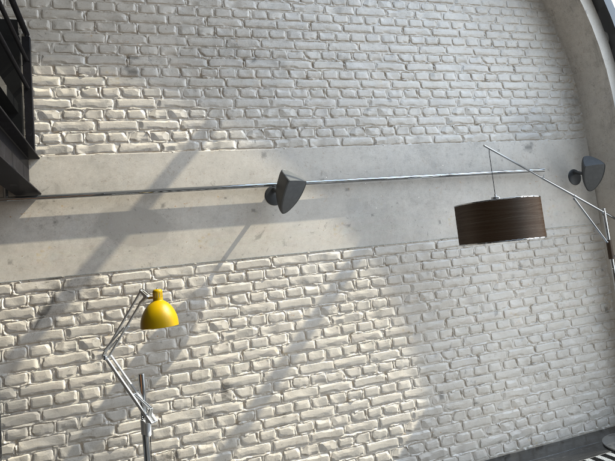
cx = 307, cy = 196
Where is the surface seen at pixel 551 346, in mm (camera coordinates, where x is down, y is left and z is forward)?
(1260, -2040, 4441)

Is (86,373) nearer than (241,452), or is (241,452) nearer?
(86,373)

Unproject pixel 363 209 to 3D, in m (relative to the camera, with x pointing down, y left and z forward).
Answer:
(0.10, -0.43, 4.07)

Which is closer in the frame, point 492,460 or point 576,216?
point 492,460

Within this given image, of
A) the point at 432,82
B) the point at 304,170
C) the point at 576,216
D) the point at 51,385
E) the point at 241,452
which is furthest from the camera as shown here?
the point at 576,216

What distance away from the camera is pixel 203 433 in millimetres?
3483

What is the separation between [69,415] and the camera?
10.7ft

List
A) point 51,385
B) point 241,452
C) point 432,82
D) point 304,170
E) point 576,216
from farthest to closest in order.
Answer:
point 576,216 > point 432,82 > point 304,170 > point 241,452 > point 51,385

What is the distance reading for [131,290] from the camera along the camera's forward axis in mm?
3465

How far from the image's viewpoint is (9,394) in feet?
10.4

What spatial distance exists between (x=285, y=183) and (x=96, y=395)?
5.86 feet

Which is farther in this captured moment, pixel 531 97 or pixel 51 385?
pixel 531 97

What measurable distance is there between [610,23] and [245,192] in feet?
11.5

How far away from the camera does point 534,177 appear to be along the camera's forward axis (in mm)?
4629

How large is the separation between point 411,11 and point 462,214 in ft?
6.35

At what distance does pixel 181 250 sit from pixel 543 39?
3748 mm

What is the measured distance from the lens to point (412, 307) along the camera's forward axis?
4088mm

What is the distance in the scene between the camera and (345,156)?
13.4 feet

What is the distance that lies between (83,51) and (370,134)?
2.15m

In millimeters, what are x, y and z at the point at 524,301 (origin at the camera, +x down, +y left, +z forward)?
(879, -1800, 4419)

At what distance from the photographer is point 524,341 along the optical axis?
14.3 feet

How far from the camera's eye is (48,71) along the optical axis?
3492mm

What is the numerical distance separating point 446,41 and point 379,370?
276 cm
